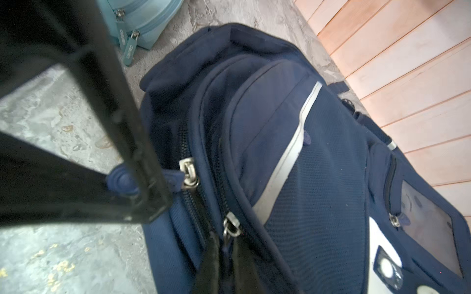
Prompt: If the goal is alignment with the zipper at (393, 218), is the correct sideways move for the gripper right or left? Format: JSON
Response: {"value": "right"}

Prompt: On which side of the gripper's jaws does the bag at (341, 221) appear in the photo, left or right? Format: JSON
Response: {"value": "right"}

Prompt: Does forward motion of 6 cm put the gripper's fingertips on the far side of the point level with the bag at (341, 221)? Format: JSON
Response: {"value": true}

